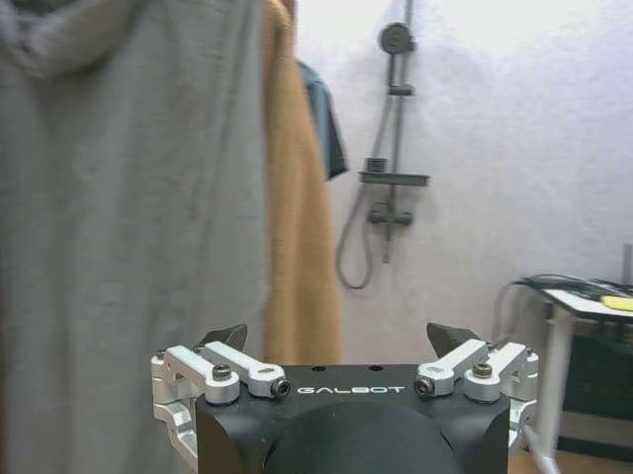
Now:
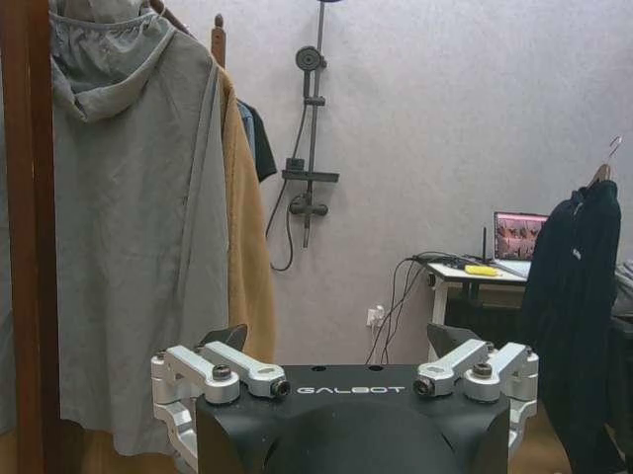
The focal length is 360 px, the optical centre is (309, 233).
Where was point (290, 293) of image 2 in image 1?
[365, 314]
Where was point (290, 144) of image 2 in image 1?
[370, 142]
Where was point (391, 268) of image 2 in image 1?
[492, 292]
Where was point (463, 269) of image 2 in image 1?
[599, 300]
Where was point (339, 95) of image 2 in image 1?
[430, 82]
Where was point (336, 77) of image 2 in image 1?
[427, 61]
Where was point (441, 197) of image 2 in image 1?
[561, 204]
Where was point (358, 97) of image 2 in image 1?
[453, 84]
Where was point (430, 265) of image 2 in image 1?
[549, 292]
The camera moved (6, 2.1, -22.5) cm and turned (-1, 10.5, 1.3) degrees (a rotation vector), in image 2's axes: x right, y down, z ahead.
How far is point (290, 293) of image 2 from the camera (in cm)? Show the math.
Same point in image 1: (365, 314)
Lens distortion: small
Corrected for the turn = (365, 314) rotated by (1, -10.5, -1.3) degrees = (300, 306)
Parallax in y = 306 - 293 = 13 px
Pixels from centre = 306 - 233 = 73 px
Depth = (focal length * move down - pixels from centre * move ahead) / parallax = (360 * 2.1 - 73 * (-22.5)) / 13 = (756 - (-1642.5)) / 13 = 2398.5 / 13 = 184.5 cm
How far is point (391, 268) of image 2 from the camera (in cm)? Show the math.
Same point in image 1: (492, 292)
Lens distortion: small
Corrected for the turn = (492, 292) rotated by (1, -10.5, -1.3) degrees = (416, 278)
Parallax in x = 416 - 391 = 25 px
Pixels from centre = 416 - 309 = 107 px
Depth = (focal length * move right - pixels from centre * move ahead) / parallax = (360 * 6 - 107 * (-22.5)) / 25 = (2160 - (-2407.5)) / 25 = 4567.5 / 25 = 182.7 cm
